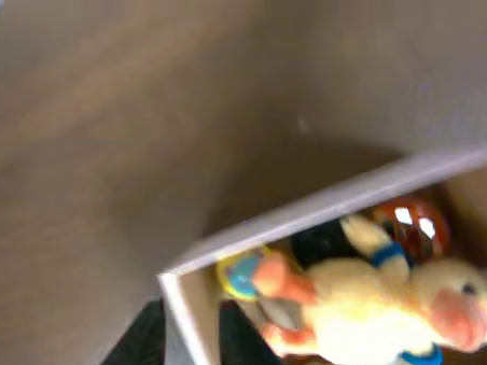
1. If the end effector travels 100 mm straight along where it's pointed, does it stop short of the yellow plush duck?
no
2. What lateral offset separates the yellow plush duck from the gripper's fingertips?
109 mm to the right
